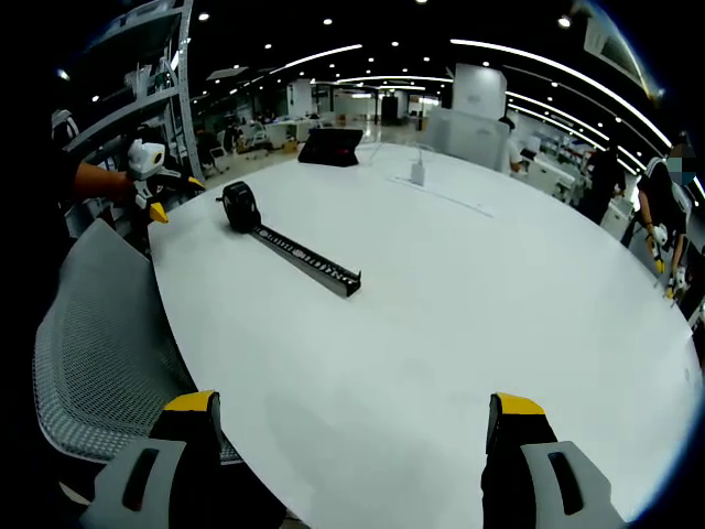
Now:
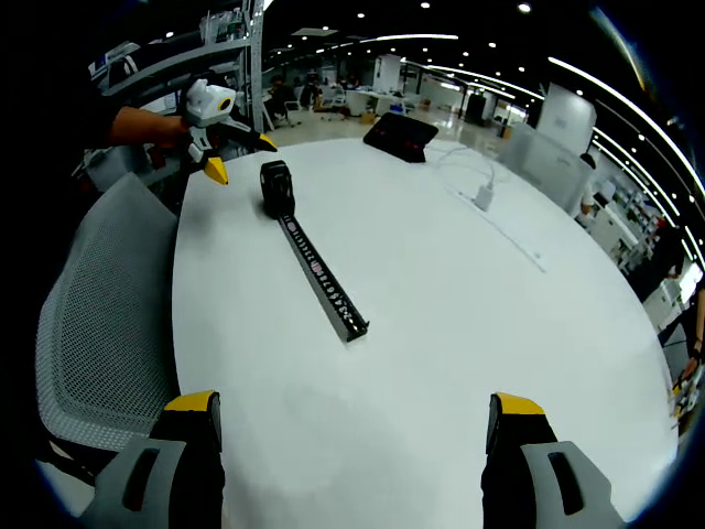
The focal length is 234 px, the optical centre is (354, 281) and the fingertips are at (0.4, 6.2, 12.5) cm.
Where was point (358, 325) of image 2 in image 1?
[352, 279]
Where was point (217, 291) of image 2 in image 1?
[211, 295]
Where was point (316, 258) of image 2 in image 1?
[295, 247]
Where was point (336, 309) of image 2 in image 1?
[328, 275]
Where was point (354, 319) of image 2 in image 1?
[346, 276]
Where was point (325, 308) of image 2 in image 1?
[317, 278]
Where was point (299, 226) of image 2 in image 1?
[270, 230]
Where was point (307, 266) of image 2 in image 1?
[290, 255]
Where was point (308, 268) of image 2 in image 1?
[291, 256]
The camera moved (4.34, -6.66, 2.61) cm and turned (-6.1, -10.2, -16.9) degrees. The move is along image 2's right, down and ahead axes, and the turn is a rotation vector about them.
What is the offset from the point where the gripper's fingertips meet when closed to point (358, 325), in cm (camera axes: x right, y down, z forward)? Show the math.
In image 1: (352, 279)
Lens distortion: small
Without the rotation = (352, 279) rotated by (6.1, 10.2, 16.9) degrees = (398, 260)
Disparity in y = 260 − 325 = -65 px
Pixels from centre = 260 − 281 = -21 px
Depth = (focal length × move down − pixels from centre × move ahead) / disparity = (234 × (-6.66) − (-21) × 2.61) / (-65) = (-1558.44 − (-54.81)) / (-65) = -1503.63 / (-65) = 23.1 cm
Right of the camera = (x − centre x) × depth / focal length = (358 − 354) × 23.1 / 234 = 0.4 cm
Down from the camera = (y − centre y) × depth / focal length = (325 − 281) × 23.1 / 234 = 4.3 cm
Offset = (right, down, depth) − fingertips = (0.4, 4.3, 23.1) − (0.4, 6.2, 12.5) = (0.0, -1.9, 10.6) cm
Is that point where the fingertips would close? no
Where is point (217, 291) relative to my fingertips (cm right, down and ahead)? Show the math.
In image 1: (211, 295)
Lens distortion: too large to triangulate
Depth by eye ≈ 25.7 cm
Right of the camera ≈ -17.2 cm
Down from the camera ≈ 1.3 cm
Offset = (right, down, depth) − fingertips = (-17.2, 1.3, 25.7) − (0.4, 6.2, 12.5) = (-17.6, -4.9, 13.2) cm
Is that point where the fingertips would close? no
